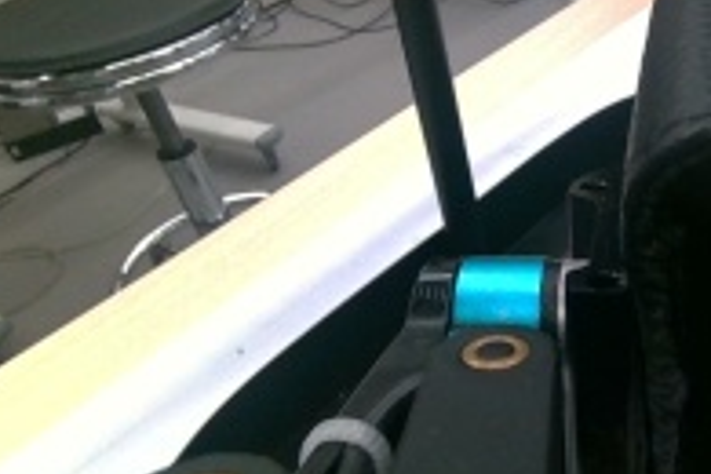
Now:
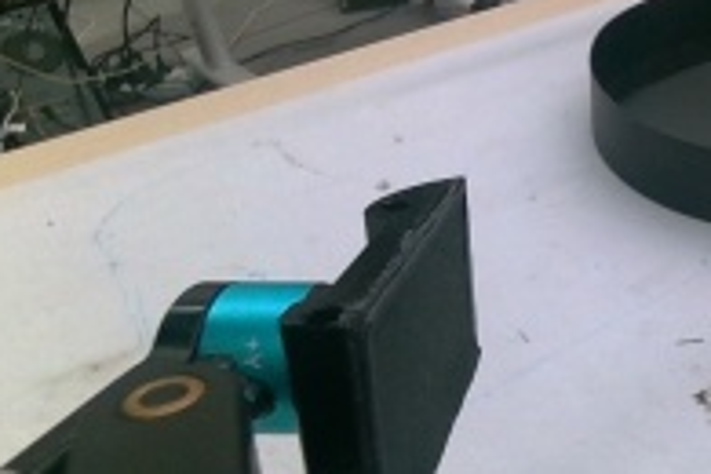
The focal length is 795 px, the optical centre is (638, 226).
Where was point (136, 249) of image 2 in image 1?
out of view
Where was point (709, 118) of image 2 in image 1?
out of view
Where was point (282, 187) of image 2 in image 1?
out of view
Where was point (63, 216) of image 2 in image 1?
out of view
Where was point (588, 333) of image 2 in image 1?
out of view
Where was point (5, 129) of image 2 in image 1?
out of view
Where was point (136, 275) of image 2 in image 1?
out of view
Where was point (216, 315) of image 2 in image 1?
on the gripper
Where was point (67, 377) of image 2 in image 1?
out of view
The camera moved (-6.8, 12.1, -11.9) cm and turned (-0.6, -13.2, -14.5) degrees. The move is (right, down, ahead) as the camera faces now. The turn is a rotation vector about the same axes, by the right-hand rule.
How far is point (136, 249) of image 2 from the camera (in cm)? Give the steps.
Match in image 1: out of view, so can't triangulate
Estimated depth ≈ 27.5 cm
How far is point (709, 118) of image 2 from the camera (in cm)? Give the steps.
Match in image 1: out of view, so can't triangulate
Estimated depth ≈ 33.6 cm
